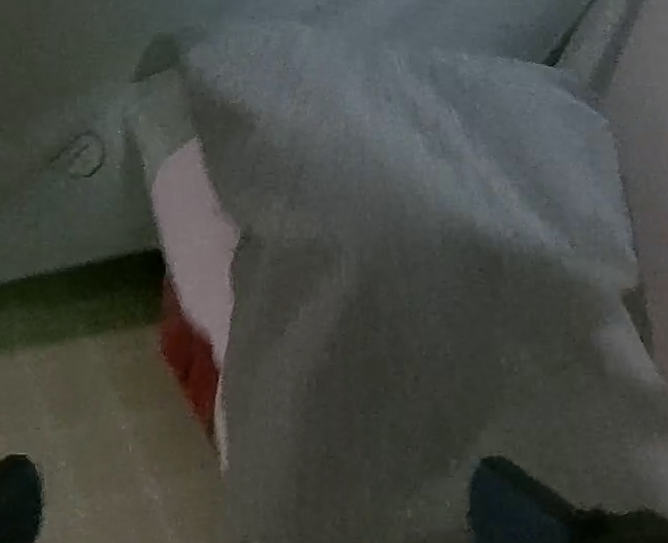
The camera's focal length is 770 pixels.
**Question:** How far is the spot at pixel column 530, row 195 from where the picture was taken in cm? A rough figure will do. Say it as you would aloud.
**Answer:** thirty-six centimetres

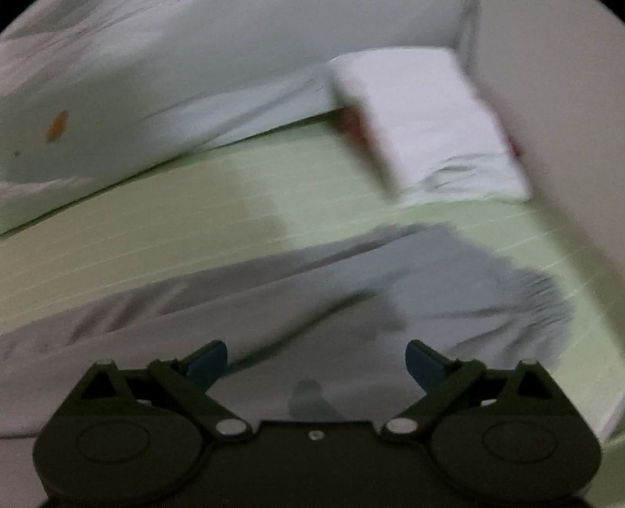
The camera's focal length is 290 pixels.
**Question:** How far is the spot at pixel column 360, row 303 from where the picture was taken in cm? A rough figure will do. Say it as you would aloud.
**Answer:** twenty-three centimetres

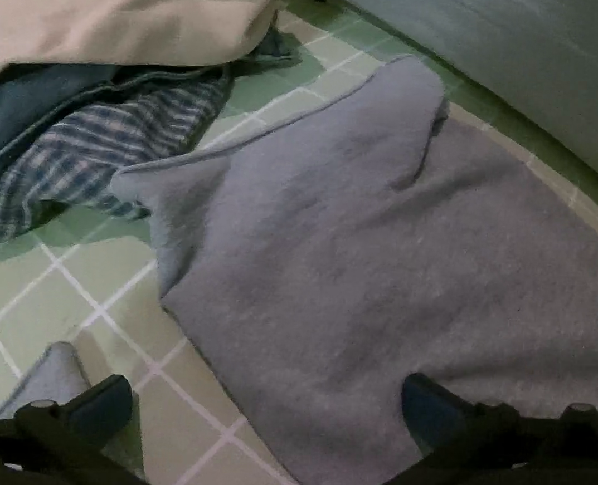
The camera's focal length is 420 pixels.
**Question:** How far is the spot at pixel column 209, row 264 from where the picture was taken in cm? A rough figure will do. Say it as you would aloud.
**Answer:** sixteen centimetres

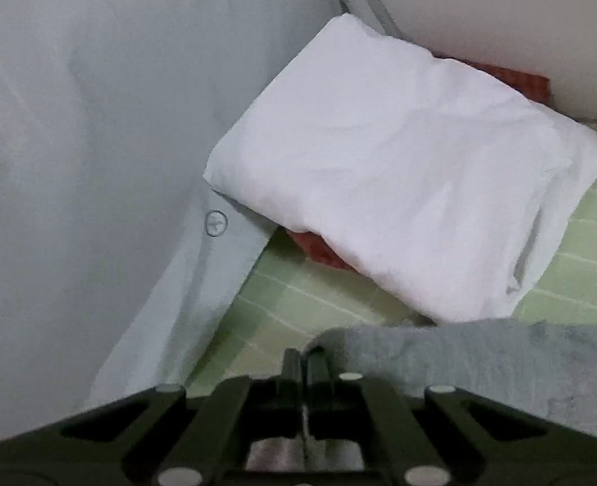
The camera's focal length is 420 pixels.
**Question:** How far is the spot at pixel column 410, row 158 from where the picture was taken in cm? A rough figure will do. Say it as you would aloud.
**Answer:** thirty-two centimetres

